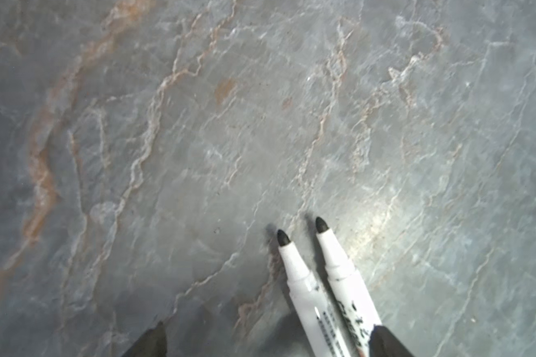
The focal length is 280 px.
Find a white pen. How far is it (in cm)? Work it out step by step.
Position in the image: (314, 307)
Opposite edges: (308, 341), (340, 328)
Apparent span = sqrt((340 - 308)^2 + (341 - 328)^2) = 35 px
Real span ≈ 1.4 cm
Depth = focal length * real span / apparent span = 280 * 1.4 / 35 = 11.2 cm
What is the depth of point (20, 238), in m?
0.11
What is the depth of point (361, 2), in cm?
13.3
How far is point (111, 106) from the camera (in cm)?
11.4
